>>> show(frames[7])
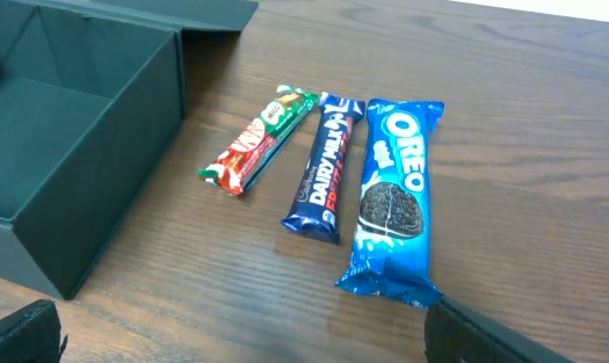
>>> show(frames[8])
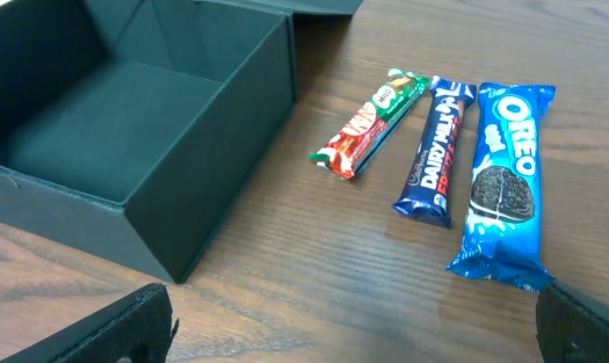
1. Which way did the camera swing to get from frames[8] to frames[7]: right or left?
right
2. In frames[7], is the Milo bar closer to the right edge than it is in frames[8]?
no
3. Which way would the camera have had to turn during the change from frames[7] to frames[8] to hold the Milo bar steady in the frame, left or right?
right
